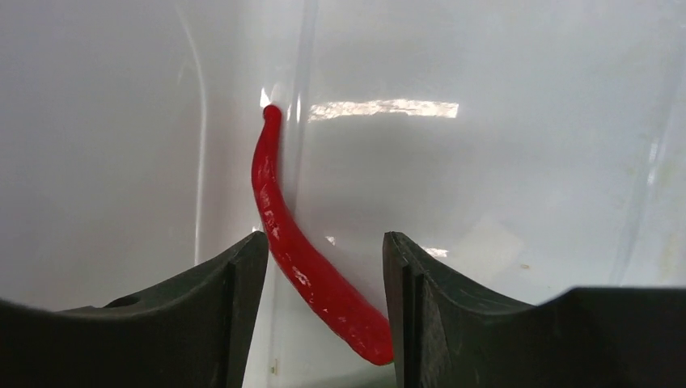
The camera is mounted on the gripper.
Please verify whether the lens is less than 36 cm from the spot at pixel x=192, y=122. True or false?

True.

How far is the spot at pixel x=227, y=21 from me, looking through this camera? [cm] No need to be exact. Just the number.

20

Please give distance of the spot at pixel x=192, y=122 from the spot at pixel x=245, y=158. [cm] No need to be exact. Just the number.

4

Which of the two, the spot at pixel x=175, y=17 or the spot at pixel x=170, y=364, is further from the camera?

spot at pixel x=175, y=17

